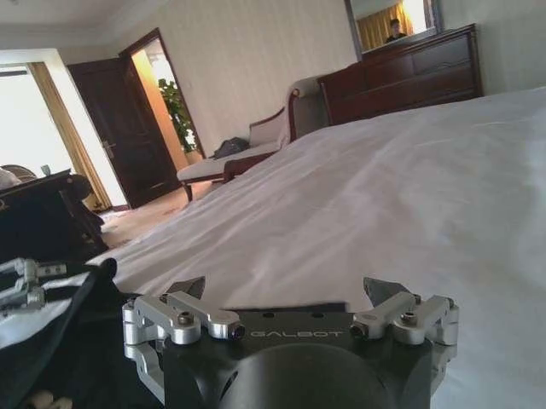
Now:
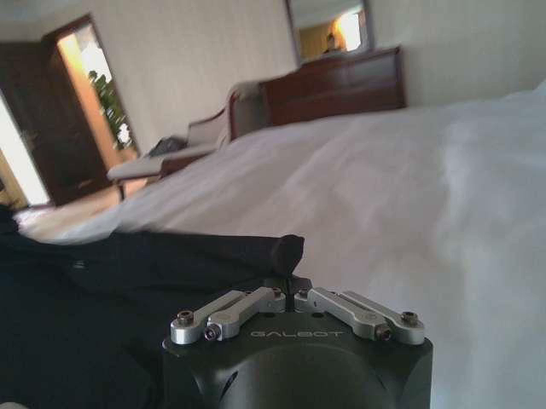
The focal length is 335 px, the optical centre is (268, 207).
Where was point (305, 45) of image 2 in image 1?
[367, 34]
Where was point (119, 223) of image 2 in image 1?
[185, 229]
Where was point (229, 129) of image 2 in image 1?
[289, 129]
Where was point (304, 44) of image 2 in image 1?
[365, 33]
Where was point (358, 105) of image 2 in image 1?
[426, 93]
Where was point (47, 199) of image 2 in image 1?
[125, 202]
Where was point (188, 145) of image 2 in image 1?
[250, 145]
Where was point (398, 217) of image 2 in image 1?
[473, 227]
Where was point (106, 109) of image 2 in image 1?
[173, 115]
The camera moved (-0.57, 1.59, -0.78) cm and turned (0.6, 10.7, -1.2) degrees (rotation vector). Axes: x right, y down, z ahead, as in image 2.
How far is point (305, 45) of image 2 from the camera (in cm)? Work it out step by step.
Match in image 1: (367, 34)
Lens distortion: small
Corrected for the turn = (367, 34) rotated by (-0.6, -10.7, 1.2) degrees = (305, 46)
Parallax in y = 46 − 45 = 1 px, too small to triangulate
Depth by eye ≈ 302.7 cm
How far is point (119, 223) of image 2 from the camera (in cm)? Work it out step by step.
Match in image 1: (185, 229)
Lens distortion: small
Corrected for the turn = (185, 229) rotated by (-0.6, -10.7, 1.2) degrees = (114, 232)
Parallax in y = 232 − 223 = 9 px, too small to triangulate
Depth by eye ≈ 62.7 cm
